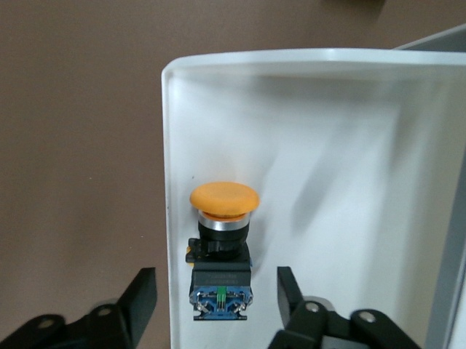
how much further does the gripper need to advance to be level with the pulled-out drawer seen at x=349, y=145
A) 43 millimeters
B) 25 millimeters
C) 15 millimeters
A

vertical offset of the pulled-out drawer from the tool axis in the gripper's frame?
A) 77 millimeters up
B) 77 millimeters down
A

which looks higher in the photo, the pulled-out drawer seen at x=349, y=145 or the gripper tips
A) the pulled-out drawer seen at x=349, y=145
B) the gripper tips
A

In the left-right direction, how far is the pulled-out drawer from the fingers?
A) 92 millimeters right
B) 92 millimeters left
A

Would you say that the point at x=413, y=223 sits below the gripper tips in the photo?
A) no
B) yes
A

